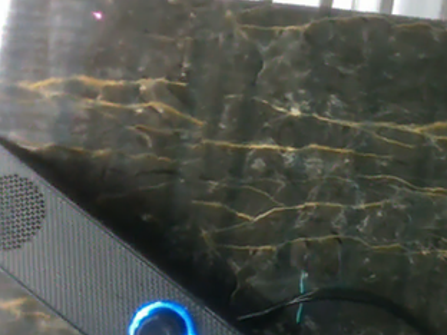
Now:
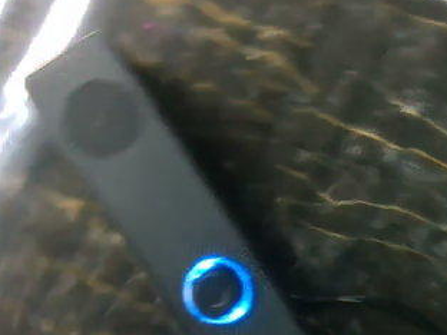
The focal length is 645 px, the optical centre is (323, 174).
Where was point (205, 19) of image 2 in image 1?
[84, 91]
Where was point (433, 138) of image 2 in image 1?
[323, 129]
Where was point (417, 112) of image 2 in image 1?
[302, 111]
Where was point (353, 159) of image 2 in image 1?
[259, 173]
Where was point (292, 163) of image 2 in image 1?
[205, 196]
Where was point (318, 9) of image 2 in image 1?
[181, 49]
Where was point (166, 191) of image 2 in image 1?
[87, 257]
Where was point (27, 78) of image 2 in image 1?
out of view
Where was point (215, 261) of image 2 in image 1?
[152, 307]
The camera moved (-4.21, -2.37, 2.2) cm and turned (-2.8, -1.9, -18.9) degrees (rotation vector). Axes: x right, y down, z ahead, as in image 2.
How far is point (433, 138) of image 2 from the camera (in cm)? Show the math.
In image 1: (323, 129)
Lens distortion: small
Without the rotation = (323, 129) rotated by (2.8, 1.9, 18.9) degrees = (364, 104)
Disparity in x = 364 - 433 = -69 px
Pixels from centre = 364 - 323 = 41 px
Depth = (focal length * move right - pixels from centre * move ahead) / disparity = (645 * (-4.21) - 41 * 2.2) / (-69) = (-2715.45 - 90.2) / (-69) = -2805.65 / (-69) = 40.7 cm
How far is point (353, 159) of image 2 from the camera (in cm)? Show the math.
In image 1: (259, 173)
Lens distortion: small
Without the rotation = (259, 173) rotated by (2.8, 1.9, 18.9) degrees = (289, 125)
Disparity in x = 289 - 353 = -64 px
Pixels from centre = 289 - 323 = -34 px
Depth = (focal length * move right - pixels from centre * move ahead) / disparity = (645 * (-4.21) - (-34) * 2.2) / (-64) = (-2715.45 - (-74.8)) / (-64) = -2640.65 / (-64) = 41.3 cm
